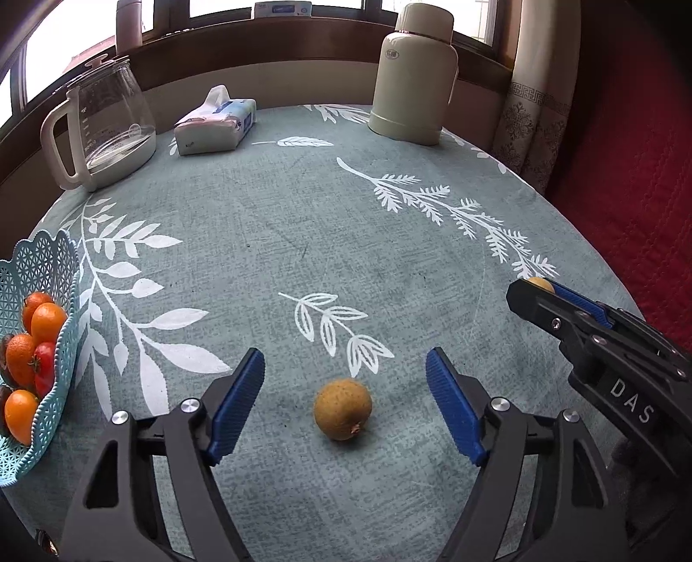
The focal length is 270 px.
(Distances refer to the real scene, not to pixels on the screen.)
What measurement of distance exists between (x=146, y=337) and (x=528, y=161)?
3.556 ft

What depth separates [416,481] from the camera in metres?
0.096

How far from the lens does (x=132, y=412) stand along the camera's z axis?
101 mm

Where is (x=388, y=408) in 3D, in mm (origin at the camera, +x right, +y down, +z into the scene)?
(23, 64, 124)

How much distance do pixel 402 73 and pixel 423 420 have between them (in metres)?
0.416

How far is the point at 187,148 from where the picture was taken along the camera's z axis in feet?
0.939

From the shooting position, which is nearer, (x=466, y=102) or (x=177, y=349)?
(x=177, y=349)

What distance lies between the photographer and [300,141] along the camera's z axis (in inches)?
12.51

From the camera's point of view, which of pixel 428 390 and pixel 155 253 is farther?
pixel 155 253

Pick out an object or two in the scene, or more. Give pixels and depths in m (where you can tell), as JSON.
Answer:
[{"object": "cream thermos", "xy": [413, 82], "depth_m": 0.297}, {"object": "glass kettle", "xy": [108, 126]}, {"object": "turquoise lattice basket", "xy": [43, 260]}, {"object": "leaf-patterned tablecloth", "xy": [303, 242], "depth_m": 0.198}, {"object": "curtain", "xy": [532, 121], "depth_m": 0.593}, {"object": "brown round fruit", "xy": [343, 409], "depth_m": 0.104}]

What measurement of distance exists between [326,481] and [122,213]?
11.94 inches

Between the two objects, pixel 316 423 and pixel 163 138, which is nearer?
pixel 316 423

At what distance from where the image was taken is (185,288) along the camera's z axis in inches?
6.33

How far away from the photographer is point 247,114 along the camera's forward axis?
0.317 metres

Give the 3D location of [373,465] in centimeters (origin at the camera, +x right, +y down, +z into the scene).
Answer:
(1.4, 8.5, 10.3)

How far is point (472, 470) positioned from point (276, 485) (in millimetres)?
96

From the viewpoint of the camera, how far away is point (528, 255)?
21.7cm

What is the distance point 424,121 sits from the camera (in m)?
0.343
